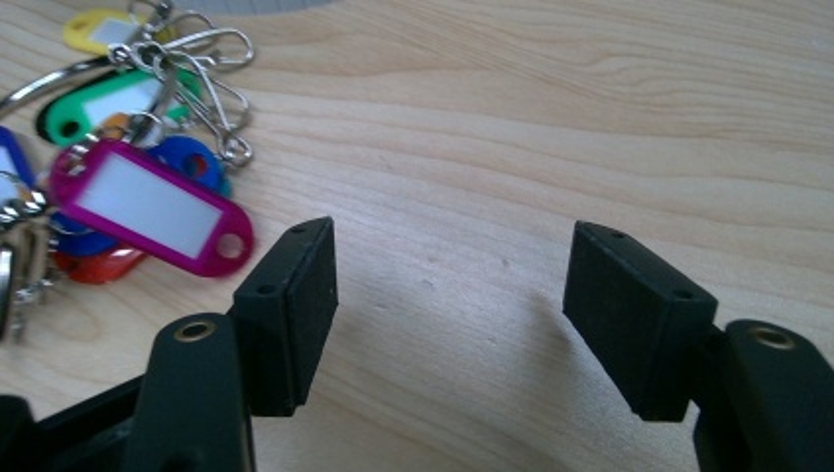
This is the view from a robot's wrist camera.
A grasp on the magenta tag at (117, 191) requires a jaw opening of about 21 mm.
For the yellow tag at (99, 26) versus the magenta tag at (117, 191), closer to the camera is the magenta tag.
